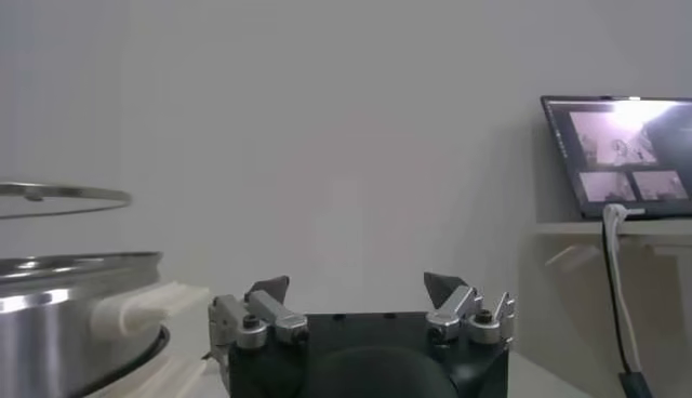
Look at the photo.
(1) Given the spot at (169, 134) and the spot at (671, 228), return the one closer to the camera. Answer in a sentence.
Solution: The spot at (671, 228) is in front.
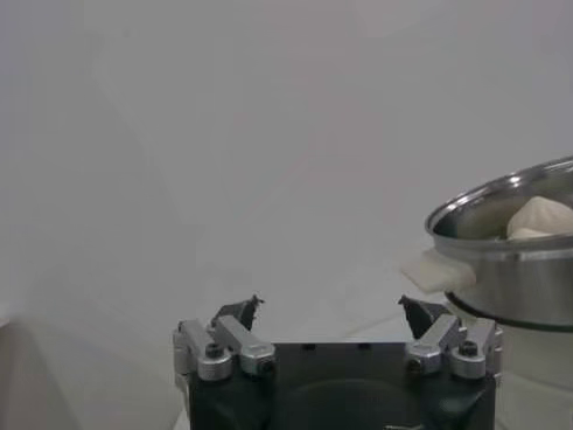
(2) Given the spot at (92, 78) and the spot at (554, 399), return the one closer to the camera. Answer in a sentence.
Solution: The spot at (554, 399) is in front.
